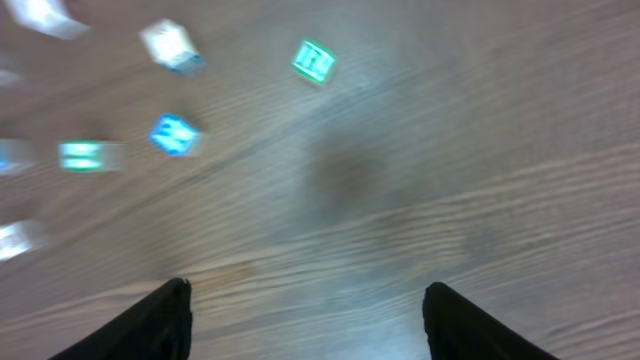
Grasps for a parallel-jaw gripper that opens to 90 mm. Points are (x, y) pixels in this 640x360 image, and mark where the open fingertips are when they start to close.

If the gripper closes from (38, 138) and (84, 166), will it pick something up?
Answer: No

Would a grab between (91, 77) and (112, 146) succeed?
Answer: No

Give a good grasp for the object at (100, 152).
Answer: [[73, 174], [130, 129]]

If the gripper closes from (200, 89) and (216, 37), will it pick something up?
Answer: No

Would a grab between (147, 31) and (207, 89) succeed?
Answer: Yes

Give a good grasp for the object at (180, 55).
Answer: [[163, 68], [204, 36]]

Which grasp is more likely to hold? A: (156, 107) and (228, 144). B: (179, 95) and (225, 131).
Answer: A

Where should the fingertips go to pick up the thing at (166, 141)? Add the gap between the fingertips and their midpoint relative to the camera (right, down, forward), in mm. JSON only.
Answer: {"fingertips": [[168, 164], [208, 108]], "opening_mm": 71, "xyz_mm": [-129, -41, 323]}

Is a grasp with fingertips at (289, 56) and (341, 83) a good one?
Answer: Yes

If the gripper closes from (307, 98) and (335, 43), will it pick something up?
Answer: Yes

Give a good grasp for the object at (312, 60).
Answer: [[294, 53], [339, 83]]

